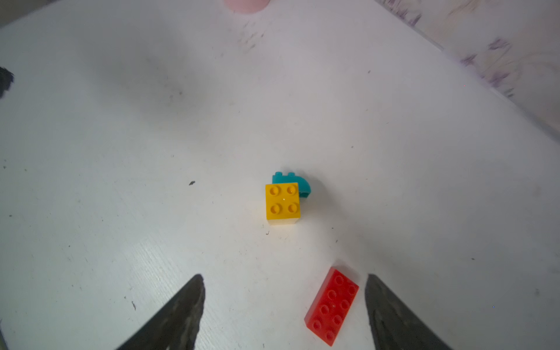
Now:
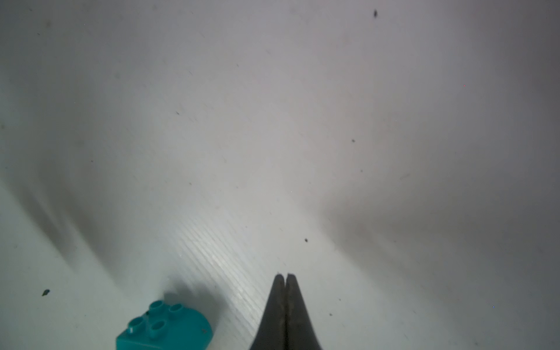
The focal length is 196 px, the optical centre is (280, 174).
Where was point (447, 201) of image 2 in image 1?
[402, 132]
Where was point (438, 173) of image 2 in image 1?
[397, 123]
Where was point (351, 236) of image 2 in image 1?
[369, 145]
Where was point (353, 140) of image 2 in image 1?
[365, 110]
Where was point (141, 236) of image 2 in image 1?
[266, 146]
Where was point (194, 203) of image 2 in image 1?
[297, 130]
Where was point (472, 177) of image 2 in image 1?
[409, 125]
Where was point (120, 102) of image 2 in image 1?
[260, 87]
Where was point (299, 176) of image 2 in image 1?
[345, 121]
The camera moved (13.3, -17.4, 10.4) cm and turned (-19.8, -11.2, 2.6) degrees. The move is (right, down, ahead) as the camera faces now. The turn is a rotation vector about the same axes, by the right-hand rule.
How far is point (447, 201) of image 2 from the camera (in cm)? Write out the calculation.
Same point in image 1: (402, 132)
Lens distortion: small
Without the rotation = (402, 132) rotated by (19.8, 11.2, -2.6) degrees = (489, 26)
Parallax in y = 26 - 201 = -175 px
Pixels from centre = 26 - 174 = -148 px
Depth = (focal length · move down - pixels from centre · move ahead) / parallax = (196 · (-17.4) - (-148) · 10.4) / (-175) = (-3410.4 - (-1539.2)) / (-175) = -1871.2 / (-175) = 10.7 cm
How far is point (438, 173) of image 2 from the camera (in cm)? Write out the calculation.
Same point in image 1: (397, 123)
Lens distortion: small
Without the rotation = (397, 123) rotated by (19.8, 11.2, -2.6) degrees = (484, 12)
Parallax in y = 12 - 173 = -161 px
Pixels from centre = 12 - 174 = -162 px
Depth = (focal length · move down - pixels from centre · move ahead) / parallax = (196 · (-17.4) - (-162) · 10.4) / (-161) = (-3410.4 - (-1684.8)) / (-161) = -1725.6 / (-161) = 10.7 cm
